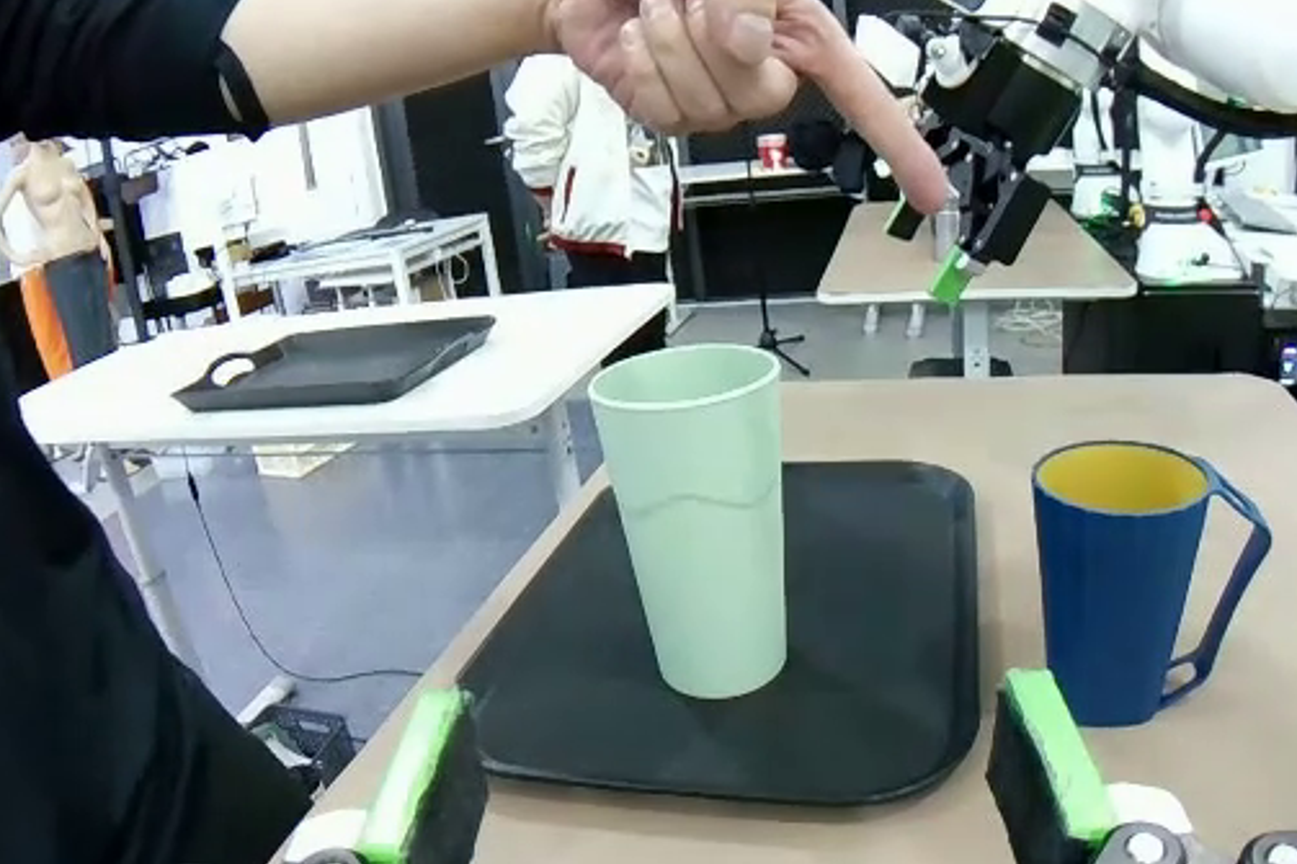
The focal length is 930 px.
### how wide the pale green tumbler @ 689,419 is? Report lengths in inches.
Just about 2.9 in.

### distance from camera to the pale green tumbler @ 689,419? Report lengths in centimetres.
38.3 cm or so.

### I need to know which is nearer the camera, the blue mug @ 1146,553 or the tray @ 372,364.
The blue mug, I think.

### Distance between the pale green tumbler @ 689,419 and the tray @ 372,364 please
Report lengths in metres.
It comes to 0.847 m.

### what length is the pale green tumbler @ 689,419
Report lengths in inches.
6.7 in, roughly.

